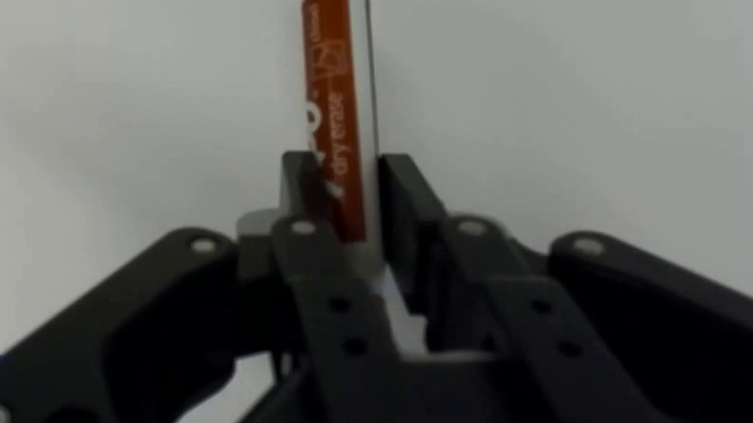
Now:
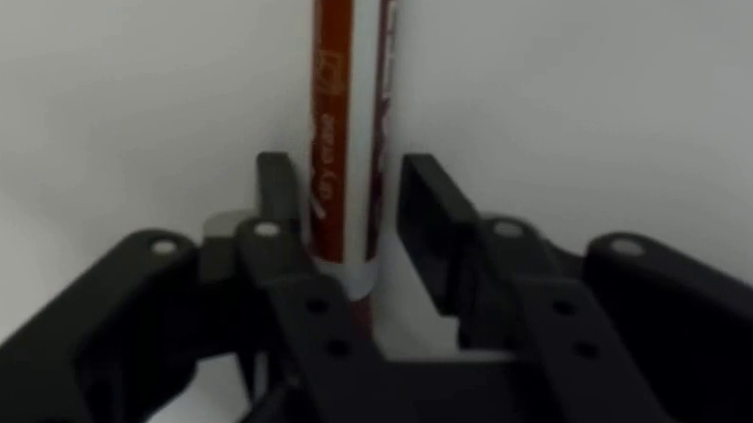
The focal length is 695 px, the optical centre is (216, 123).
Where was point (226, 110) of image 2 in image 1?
[129, 188]
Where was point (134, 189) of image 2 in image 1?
[78, 237]
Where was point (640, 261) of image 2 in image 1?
on the gripper
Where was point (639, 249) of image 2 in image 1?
on the gripper
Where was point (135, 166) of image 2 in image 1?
[78, 223]
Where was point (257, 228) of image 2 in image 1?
on the gripper
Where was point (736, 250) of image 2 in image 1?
hidden
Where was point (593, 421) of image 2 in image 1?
on the gripper
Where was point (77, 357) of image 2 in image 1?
on the gripper
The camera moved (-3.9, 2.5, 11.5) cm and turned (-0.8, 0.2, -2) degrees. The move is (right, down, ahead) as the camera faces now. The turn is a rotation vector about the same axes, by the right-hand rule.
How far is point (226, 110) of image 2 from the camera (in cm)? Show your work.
Match in image 1: (129, 188)
Lens distortion: small
With the camera's turn undone = (129, 188) rotated by (0.8, -0.2, 2) degrees = (125, 175)
Parallax in x = 125 - 226 = -101 px
Pixels from centre = 125 - 216 = -91 px
Depth = (focal length × move right - pixels from centre × move ahead) / parallax = (695 × (-3.9) - (-91) × 11.5) / (-101) = (-2710.5 - (-1046.5)) / (-101) = -1664 / (-101) = 16.5 cm
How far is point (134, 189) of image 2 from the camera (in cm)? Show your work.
Match in image 1: (78, 237)
Lens distortion: small
With the camera's turn undone = (78, 237) rotated by (0.8, -0.2, 2) degrees = (72, 222)
Parallax in x = 72 - 134 = -62 px
Pixels from centre = 72 - 216 = -144 px
Depth = (focal length × move right - pixels from centre × move ahead) / parallax = (695 × (-3.9) - (-144) × 11.5) / (-62) = (-2710.5 - (-1656)) / (-62) = -1054.5 / (-62) = 17.0 cm
